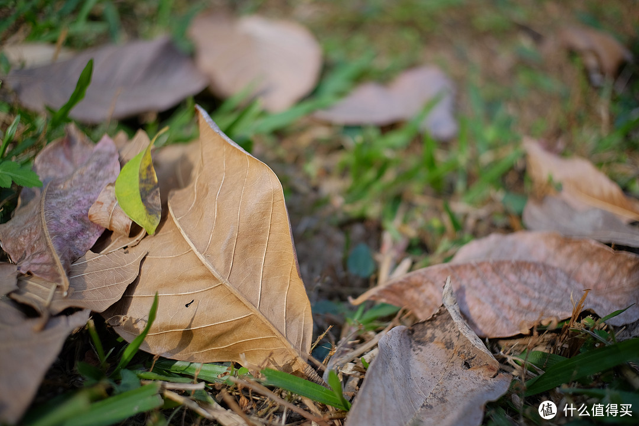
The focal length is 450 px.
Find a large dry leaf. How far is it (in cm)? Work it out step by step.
Position in the image: (222, 268)
Opposite edges: (205, 113), (218, 360)
Size in pixels = √((218 - 205)² + (360 - 113)²) = 247 px
Physical size ≈ 9.9 cm
Distance from the camera = focal length × physical size / size in pixels = 450 × 9.9 / 247 = 18.0 cm
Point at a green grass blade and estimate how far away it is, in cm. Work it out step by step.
Position in the image: (303, 387)
Opposite edges: (261, 371), (349, 404)
Size in pixels = √((349 - 261)² + (404 - 371)²) = 94 px
Physical size ≈ 3.6 cm
Distance from the camera = focal length × physical size / size in pixels = 450 × 3.6 / 94 = 17.2 cm
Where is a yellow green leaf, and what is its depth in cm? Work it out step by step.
Position in the image: (140, 190)
Opposite edges: (149, 234), (155, 135)
Size in pixels = √((155 - 149)² + (234 - 135)²) = 99 px
Physical size ≈ 4.0 cm
Distance from the camera = focal length × physical size / size in pixels = 450 × 4.0 / 99 = 18.2 cm
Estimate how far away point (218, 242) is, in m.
0.18
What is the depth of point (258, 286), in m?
0.18
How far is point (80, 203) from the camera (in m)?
0.19
